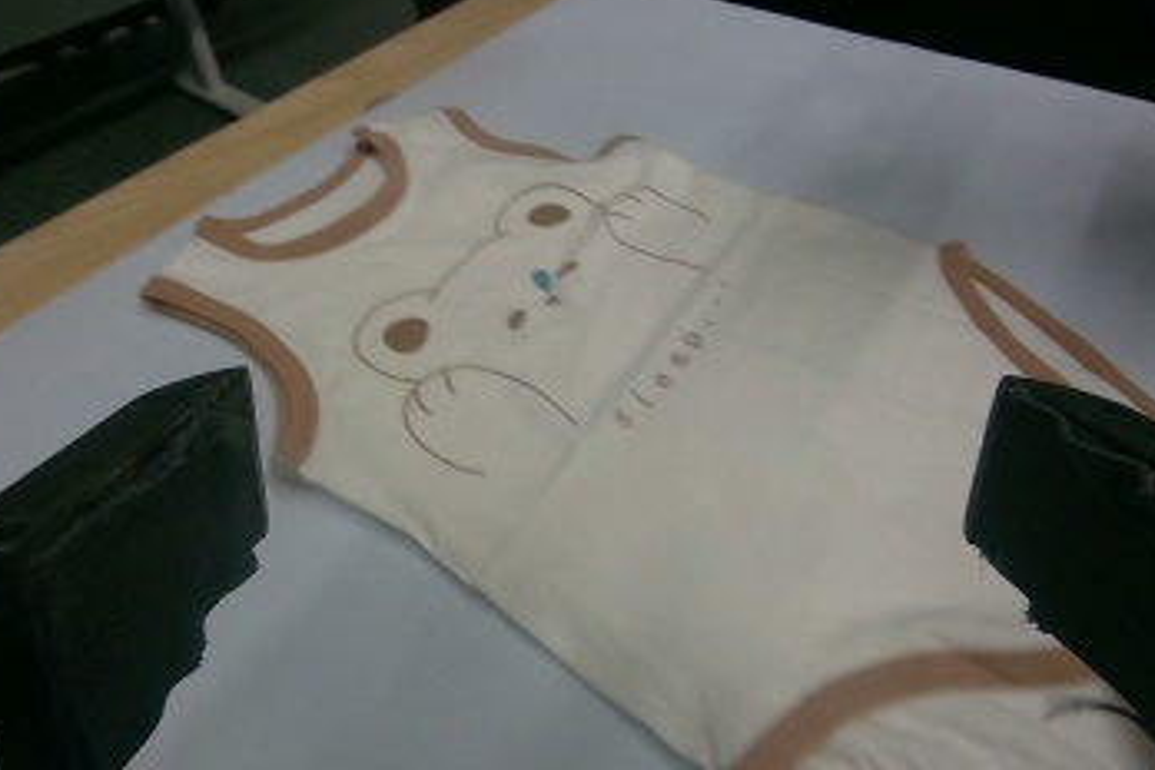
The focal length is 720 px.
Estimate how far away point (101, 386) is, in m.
0.314
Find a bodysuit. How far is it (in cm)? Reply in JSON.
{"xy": [675, 406], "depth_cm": 30.0}
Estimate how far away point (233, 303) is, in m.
0.346
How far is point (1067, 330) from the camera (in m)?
0.327
